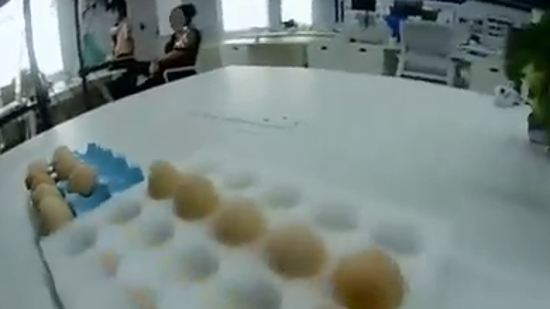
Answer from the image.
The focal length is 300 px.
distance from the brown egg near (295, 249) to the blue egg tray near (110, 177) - 26 cm
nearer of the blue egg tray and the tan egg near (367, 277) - the tan egg
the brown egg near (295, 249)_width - 4 cm
